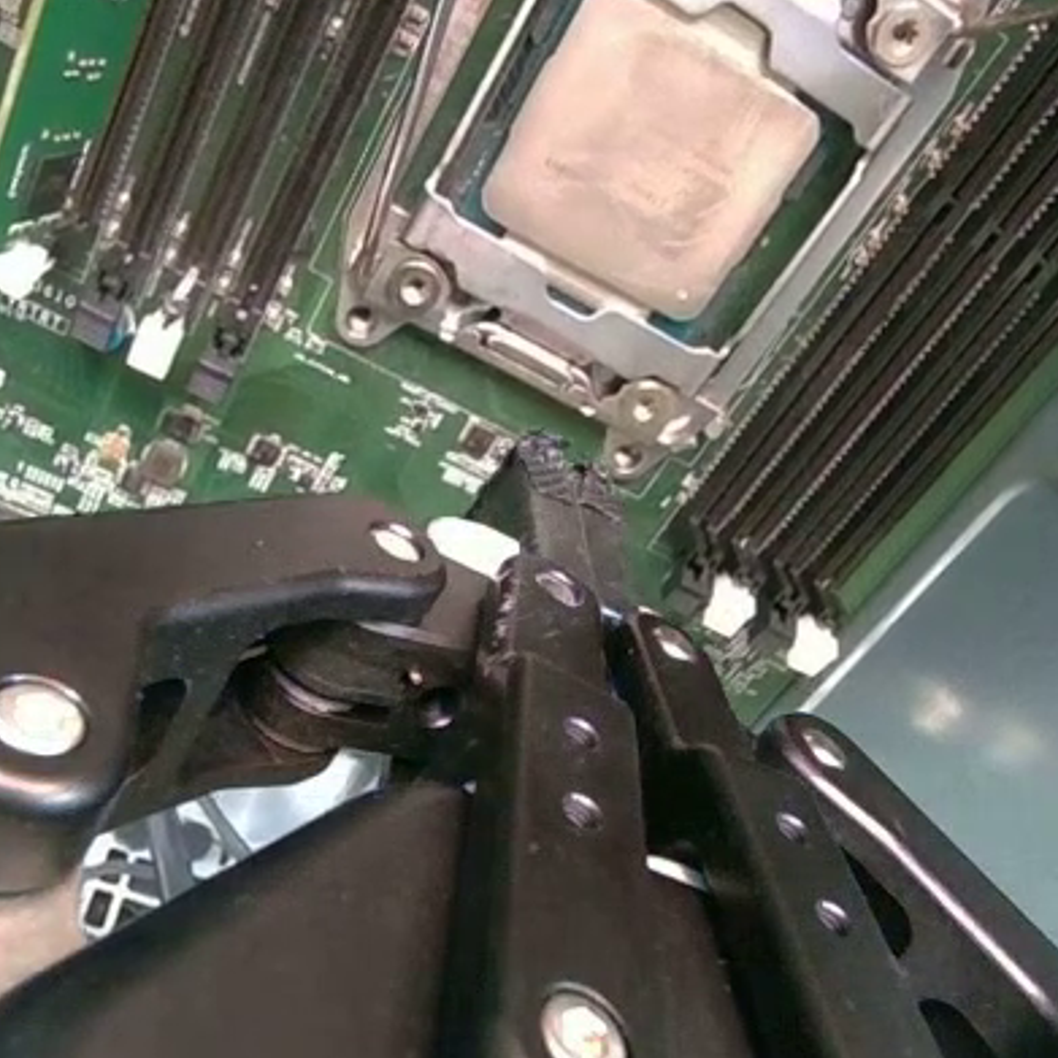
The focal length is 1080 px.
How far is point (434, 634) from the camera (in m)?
0.112
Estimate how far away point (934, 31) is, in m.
0.160
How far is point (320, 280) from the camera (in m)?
0.186
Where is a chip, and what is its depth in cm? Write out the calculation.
Location: (653, 155)
Edge pixels: (540, 79), (772, 213)
Apparent size = √((772 - 540)² + (213 - 79)²) = 268 px
Actual size ≈ 4.3 cm
Depth = focal length × actual size / apparent size = 1080 × 4.3 / 268 = 17.3 cm
